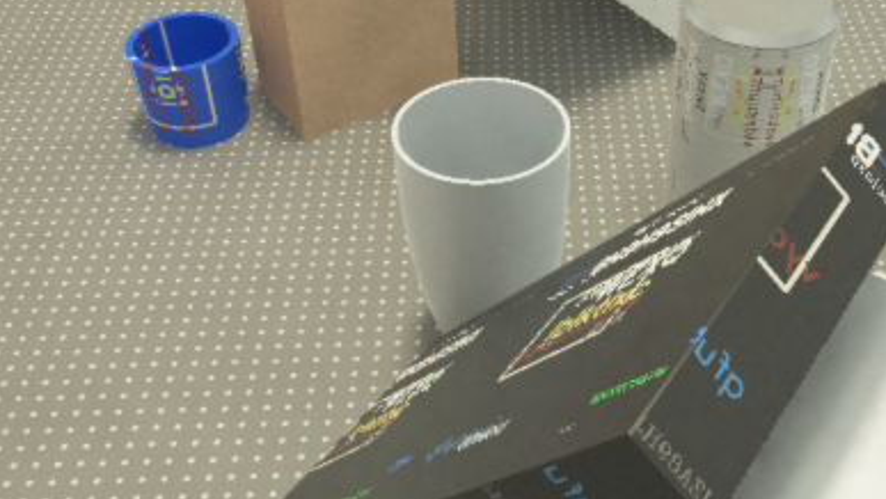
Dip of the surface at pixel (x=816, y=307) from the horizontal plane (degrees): 40
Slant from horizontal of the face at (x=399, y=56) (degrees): 90
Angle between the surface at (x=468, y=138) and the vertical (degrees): 2
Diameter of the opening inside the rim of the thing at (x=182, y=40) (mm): 48
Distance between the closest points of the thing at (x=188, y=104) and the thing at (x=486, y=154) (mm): 154
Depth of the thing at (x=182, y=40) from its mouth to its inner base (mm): 46
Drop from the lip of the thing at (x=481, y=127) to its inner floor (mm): 98
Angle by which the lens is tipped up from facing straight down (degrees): 48
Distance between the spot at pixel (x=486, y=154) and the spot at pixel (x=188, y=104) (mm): 179
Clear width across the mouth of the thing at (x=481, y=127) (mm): 64
